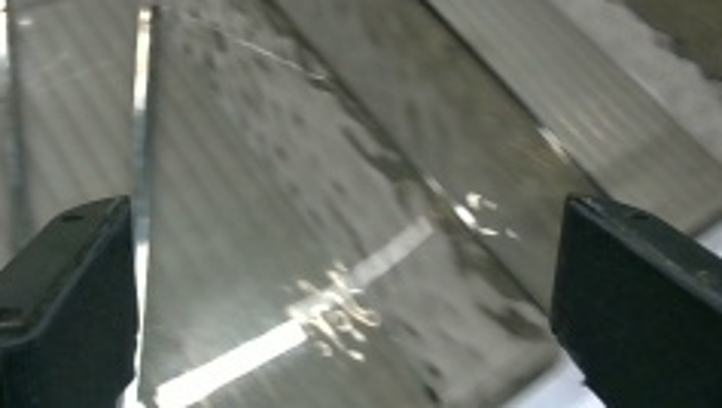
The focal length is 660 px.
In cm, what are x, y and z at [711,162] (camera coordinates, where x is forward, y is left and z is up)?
(32.7, -16.4, 2.0)

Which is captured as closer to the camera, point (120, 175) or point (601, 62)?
point (120, 175)

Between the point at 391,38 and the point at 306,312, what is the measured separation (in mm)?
105

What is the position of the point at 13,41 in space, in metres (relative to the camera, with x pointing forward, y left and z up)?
(0.267, 0.148, 0.070)

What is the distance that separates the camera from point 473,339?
7.84 inches

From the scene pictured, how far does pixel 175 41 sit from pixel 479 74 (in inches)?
5.55

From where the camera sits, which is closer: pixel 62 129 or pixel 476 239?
pixel 476 239

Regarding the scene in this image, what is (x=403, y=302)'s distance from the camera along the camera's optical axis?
22.2cm

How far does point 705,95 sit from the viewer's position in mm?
321

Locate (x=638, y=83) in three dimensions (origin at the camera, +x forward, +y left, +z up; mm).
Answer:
(346, -138, 61)

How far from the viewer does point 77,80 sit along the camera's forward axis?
26.4 centimetres

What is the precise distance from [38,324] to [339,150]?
0.15 meters

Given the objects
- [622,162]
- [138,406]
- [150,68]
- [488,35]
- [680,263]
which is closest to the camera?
[680,263]

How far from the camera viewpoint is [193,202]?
0.811ft

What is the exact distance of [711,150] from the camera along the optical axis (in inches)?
12.97

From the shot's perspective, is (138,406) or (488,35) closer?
(138,406)

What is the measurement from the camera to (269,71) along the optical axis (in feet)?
0.76

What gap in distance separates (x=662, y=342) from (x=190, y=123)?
21.7 cm

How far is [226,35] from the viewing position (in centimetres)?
24.4

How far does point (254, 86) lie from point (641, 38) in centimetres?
20.2

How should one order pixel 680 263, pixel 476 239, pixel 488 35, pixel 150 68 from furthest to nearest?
pixel 488 35 → pixel 150 68 → pixel 476 239 → pixel 680 263

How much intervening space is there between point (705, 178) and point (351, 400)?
0.669 feet

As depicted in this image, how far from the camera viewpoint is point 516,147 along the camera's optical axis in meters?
0.22
